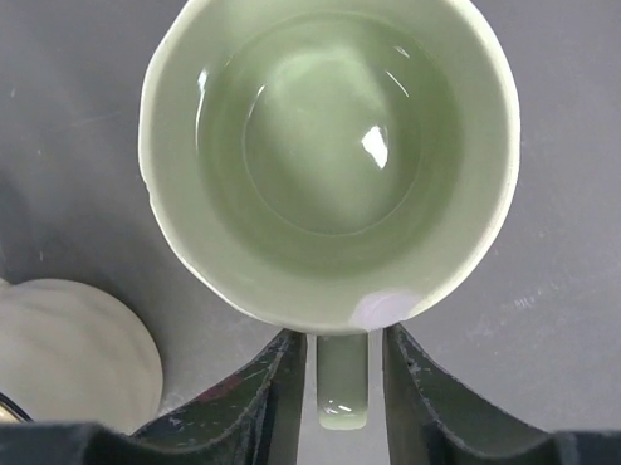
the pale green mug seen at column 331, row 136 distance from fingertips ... 72 millimeters
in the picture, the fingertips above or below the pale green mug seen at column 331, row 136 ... below
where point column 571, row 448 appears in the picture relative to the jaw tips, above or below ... below
